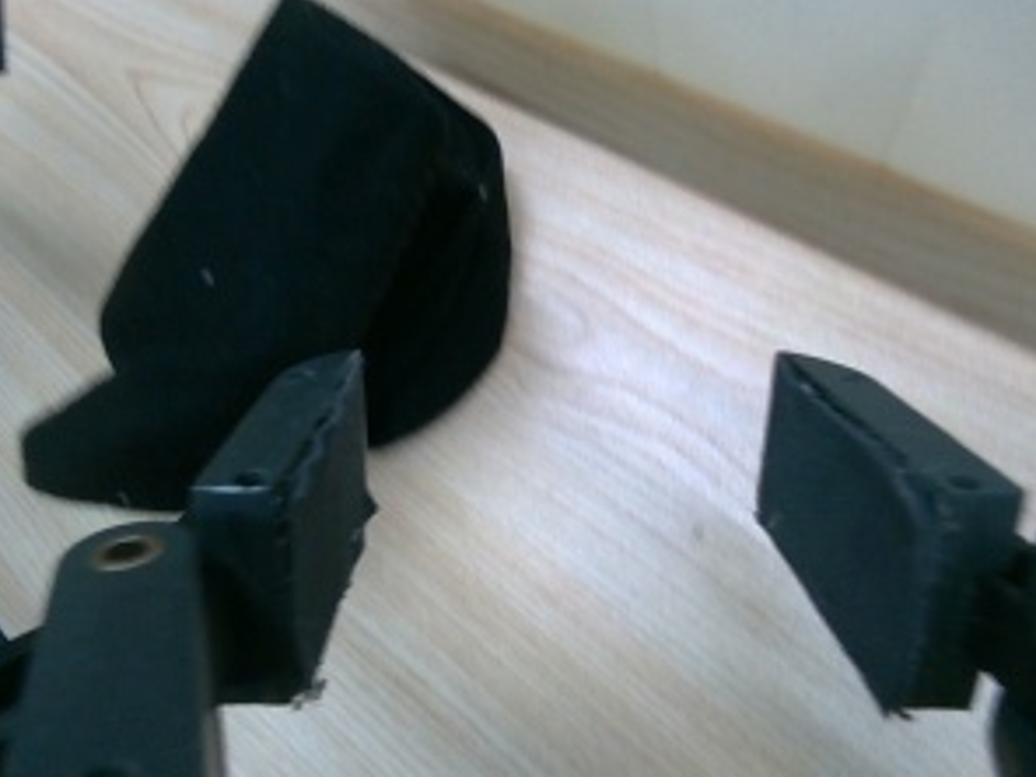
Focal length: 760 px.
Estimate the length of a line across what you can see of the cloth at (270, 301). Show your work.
Real size ≈ 6.9 cm
Edge pixels: (147, 228), (445, 405)
Size in pixels = sqrt((445 - 147)^2 + (405 - 228)^2) = 347 px
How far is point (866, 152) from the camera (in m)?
0.163
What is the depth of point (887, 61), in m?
0.139
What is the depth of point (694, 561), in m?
0.146
